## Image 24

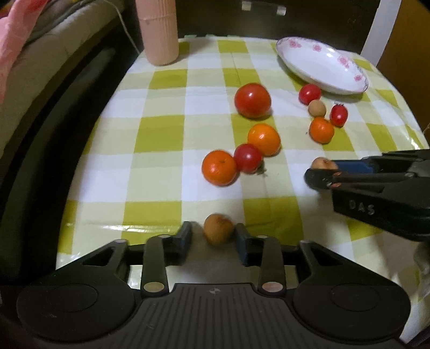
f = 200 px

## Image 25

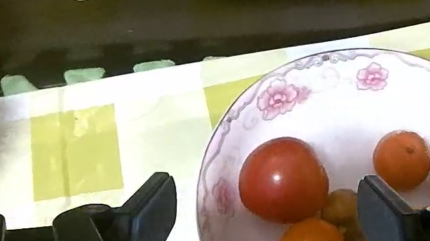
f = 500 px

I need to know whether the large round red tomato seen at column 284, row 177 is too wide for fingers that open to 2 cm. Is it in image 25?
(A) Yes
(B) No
A

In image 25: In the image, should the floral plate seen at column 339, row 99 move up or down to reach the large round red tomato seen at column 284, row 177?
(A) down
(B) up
A

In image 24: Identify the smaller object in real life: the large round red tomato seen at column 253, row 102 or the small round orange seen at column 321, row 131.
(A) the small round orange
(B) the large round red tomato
A

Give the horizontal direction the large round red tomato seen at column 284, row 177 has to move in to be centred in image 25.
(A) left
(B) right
A

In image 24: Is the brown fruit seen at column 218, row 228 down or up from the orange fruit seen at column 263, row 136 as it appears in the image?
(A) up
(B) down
B

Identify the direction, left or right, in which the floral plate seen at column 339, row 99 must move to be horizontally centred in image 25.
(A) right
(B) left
B

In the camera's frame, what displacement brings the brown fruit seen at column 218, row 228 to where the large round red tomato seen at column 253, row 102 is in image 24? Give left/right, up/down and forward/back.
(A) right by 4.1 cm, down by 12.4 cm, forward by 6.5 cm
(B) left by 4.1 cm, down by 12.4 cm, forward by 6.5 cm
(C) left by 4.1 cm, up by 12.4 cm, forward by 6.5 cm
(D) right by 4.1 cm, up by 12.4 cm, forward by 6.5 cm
D

